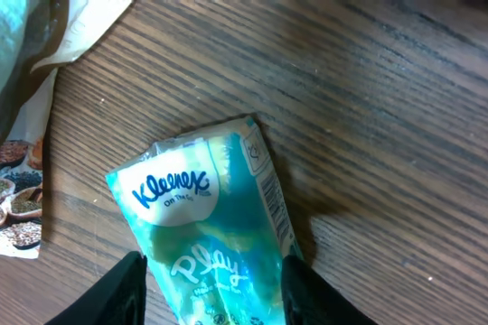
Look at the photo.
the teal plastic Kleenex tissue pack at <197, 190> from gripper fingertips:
3 cm.
